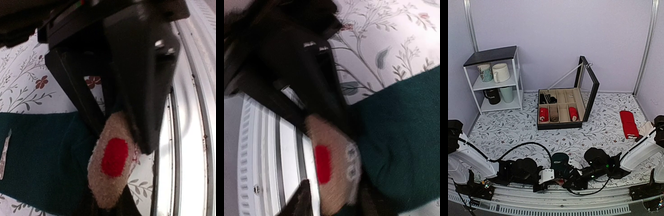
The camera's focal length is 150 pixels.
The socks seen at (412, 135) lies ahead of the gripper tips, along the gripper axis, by 0.01 metres.
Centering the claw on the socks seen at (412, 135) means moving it 0.05 metres to the right and 0.03 metres up.
